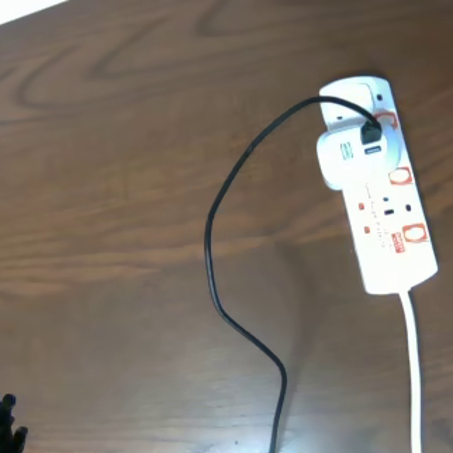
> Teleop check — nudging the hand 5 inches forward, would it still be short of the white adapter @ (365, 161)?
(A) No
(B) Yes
(B)
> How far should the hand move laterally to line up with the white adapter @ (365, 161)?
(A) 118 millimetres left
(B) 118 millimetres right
(B)
